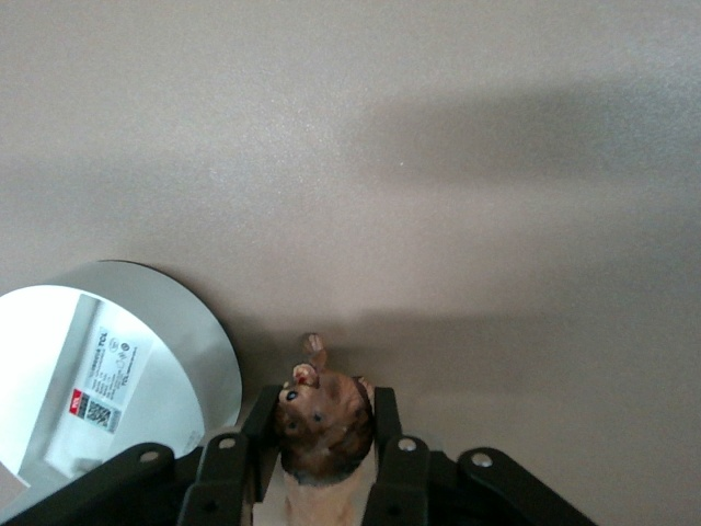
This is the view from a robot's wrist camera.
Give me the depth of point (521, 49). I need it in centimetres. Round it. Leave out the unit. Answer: 15
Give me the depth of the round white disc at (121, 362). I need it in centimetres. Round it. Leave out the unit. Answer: 18
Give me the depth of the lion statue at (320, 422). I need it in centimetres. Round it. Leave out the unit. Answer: 14
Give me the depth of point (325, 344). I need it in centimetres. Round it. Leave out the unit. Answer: 19
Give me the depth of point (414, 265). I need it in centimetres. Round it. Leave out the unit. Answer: 18
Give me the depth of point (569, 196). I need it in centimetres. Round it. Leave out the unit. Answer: 16
